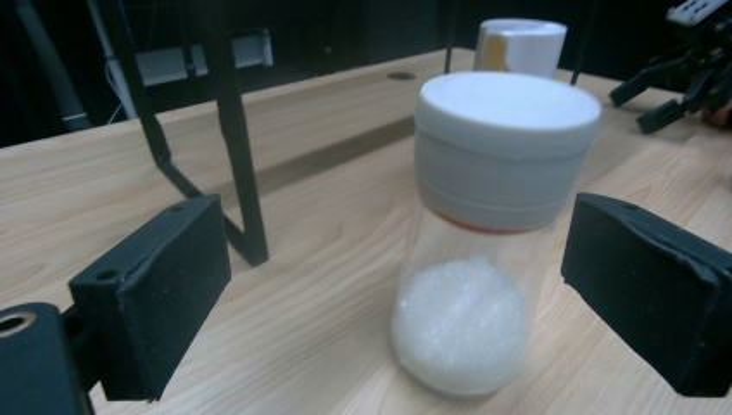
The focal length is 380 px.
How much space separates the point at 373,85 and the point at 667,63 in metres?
0.421

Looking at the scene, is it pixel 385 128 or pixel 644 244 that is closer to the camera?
pixel 644 244

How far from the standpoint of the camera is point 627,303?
0.251 ft

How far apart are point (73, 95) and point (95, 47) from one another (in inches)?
9.96

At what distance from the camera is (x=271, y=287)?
9.99 inches

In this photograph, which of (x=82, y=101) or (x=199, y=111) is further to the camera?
(x=82, y=101)

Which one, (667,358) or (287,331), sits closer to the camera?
(667,358)

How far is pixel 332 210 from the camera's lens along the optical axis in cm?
33.1

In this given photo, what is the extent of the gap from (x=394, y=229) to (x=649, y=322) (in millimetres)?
241

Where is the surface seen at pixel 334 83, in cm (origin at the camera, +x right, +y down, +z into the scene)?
(-5.5, -21.2, 63.8)

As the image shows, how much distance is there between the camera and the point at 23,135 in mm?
1651

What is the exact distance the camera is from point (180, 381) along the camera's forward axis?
0.196m

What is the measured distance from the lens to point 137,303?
61 mm

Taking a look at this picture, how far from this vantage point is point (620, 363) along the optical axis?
0.205 m

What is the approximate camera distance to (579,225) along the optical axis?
89 mm

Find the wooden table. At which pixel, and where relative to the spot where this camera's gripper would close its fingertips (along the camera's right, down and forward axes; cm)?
[328,225], offset (-4.1, 1.2, 20.0)

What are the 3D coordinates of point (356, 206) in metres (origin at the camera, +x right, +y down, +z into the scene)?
(-0.009, -0.001, 0.336)

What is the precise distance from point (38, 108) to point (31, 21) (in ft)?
1.175
